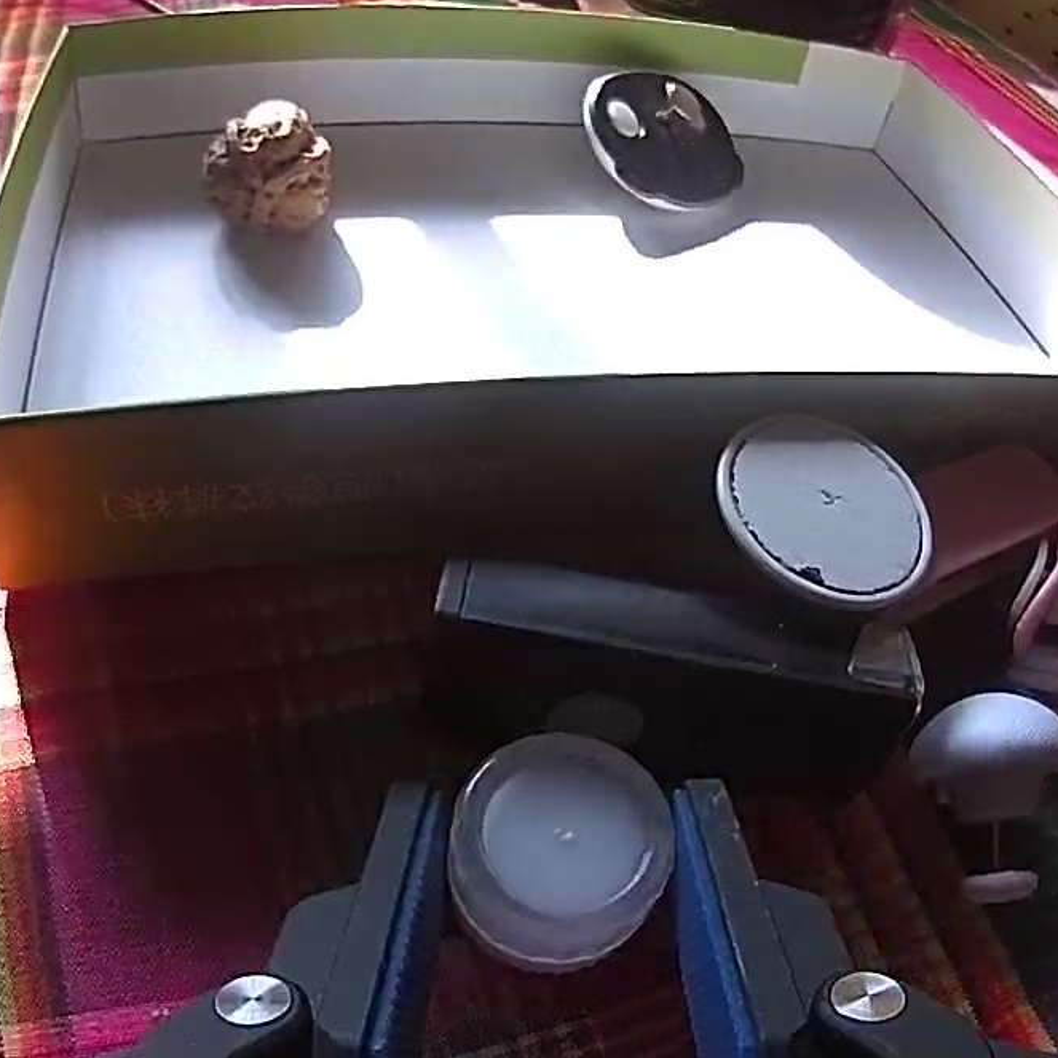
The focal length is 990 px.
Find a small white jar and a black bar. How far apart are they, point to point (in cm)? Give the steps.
Small white jar: at (559, 860), depth ~ 11.0 cm
Black bar: at (667, 666), depth ~ 12.1 cm
Gap across the image ~ 2.6 cm
Depth gap = 12.1 - 11.0 = 1.1 cm
Total distance = sqrt(gap across the image**2 + depth gap**2) = sqrt(2.6**2 + 1.1**2) = 2.8 cm
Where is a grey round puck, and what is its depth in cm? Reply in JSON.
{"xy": [822, 514], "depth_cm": 13.4}
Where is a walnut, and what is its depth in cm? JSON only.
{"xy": [272, 166], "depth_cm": 18.2}
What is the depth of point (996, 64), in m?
0.403
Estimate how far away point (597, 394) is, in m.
0.136
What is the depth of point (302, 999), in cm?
7.7
